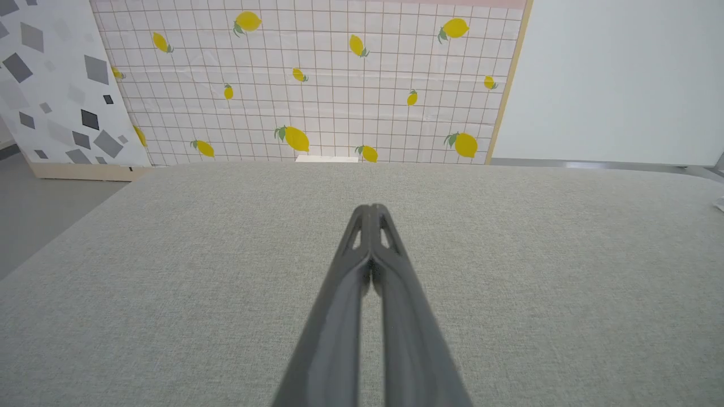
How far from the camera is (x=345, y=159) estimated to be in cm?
100.3

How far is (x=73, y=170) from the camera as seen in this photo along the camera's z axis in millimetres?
1094

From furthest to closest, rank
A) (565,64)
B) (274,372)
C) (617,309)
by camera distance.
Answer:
(565,64) > (617,309) > (274,372)

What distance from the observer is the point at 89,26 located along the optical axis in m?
0.776

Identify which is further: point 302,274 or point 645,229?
point 645,229

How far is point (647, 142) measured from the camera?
111.1 centimetres

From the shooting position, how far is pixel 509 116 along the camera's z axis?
3.512 ft

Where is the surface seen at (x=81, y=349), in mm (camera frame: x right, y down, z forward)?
(-216, 121, 198)

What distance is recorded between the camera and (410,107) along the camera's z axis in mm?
906

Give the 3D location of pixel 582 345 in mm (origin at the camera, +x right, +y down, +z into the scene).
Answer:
(170, 117, 203)

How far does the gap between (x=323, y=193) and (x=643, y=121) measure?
4.632 feet

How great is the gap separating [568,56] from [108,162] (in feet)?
5.886

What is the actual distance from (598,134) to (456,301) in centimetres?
128.9

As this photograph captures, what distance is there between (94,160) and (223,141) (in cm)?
58.4

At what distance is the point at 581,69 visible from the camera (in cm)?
97.2

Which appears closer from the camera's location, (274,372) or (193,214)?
(274,372)

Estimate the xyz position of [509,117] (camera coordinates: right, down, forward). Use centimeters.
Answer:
(58.2, -29.9, 107.3)

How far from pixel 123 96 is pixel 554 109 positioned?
1571 mm

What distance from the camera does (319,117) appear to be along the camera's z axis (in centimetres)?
93.4

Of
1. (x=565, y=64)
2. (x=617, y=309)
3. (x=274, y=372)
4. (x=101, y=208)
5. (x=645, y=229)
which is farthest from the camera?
(x=565, y=64)

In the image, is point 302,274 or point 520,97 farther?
point 520,97

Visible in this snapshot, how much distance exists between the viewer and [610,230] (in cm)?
31.3

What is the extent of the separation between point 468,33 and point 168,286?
91.1cm
